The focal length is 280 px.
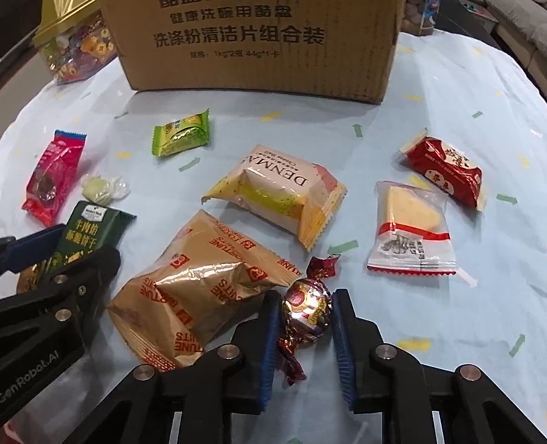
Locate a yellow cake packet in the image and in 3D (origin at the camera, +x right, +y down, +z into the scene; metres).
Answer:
(279,192), at (0.003, -0.013, 0.126)

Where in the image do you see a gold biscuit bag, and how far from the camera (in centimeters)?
(201, 286), 9.7 centimeters

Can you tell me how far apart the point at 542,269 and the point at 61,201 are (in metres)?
0.333

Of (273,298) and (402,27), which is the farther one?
(402,27)

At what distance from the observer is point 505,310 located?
0.106 m

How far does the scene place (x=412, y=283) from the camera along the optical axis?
0.123 metres

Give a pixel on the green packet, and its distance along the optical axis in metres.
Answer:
(90,236), 0.145 metres

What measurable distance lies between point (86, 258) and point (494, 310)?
8.28 inches

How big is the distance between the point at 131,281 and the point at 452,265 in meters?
0.140

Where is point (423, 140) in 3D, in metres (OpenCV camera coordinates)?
(0.090, -0.050, 0.151)

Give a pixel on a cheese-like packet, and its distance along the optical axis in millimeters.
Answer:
(409, 226), 130 millimeters

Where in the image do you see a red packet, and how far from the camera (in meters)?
(444, 171), 0.140 meters

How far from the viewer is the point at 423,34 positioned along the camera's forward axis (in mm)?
263

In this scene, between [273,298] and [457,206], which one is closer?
[273,298]

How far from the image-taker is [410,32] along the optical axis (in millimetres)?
264

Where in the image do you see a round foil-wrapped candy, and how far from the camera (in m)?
(308, 302), 0.107 m

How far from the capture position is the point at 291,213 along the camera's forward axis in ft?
0.420

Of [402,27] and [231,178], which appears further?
[402,27]

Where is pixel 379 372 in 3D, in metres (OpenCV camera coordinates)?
(0.028, 0.042, 0.067)

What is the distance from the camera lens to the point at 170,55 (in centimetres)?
19.1

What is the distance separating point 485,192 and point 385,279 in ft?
0.303

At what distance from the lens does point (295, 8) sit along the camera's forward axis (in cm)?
14.0

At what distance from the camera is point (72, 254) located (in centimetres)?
13.9
